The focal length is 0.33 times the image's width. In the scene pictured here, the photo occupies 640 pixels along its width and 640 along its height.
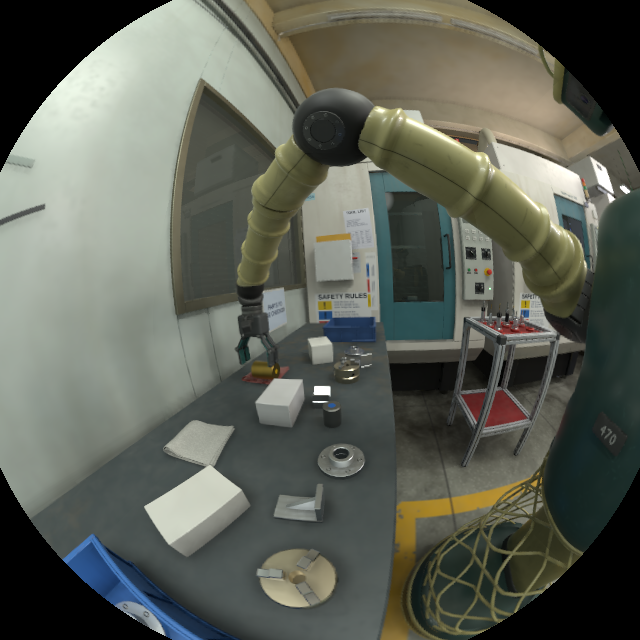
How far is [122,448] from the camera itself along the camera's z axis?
0.947 feet

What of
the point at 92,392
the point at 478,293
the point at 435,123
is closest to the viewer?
the point at 92,392

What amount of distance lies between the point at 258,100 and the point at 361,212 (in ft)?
3.58

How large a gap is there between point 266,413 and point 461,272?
1532 mm

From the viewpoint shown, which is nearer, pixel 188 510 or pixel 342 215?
pixel 188 510

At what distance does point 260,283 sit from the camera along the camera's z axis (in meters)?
0.52

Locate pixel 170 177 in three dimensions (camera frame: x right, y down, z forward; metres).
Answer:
(-0.460, -0.438, 0.433)

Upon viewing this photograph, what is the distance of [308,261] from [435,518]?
183.4 cm

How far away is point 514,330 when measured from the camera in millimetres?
816

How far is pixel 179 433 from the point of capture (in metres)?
0.36

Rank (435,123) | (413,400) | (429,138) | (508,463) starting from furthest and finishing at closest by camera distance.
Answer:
(435,123), (413,400), (508,463), (429,138)

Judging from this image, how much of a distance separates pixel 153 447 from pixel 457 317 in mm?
1768

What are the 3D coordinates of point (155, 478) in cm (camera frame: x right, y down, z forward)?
(-30.7, 29.6, 23.0)

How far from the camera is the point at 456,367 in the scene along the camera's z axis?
62.06 inches

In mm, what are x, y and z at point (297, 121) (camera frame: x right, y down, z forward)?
(-26, -230, 169)

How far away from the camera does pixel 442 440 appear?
1.16 meters

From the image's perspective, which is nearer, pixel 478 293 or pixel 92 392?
pixel 92 392

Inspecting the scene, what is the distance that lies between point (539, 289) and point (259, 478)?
55.4 centimetres

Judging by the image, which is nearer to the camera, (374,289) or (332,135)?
(332,135)

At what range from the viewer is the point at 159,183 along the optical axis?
401mm

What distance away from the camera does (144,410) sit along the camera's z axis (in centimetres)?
38.8

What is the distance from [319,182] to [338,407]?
16.38 inches

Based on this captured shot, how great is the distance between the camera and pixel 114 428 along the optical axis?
0.28m
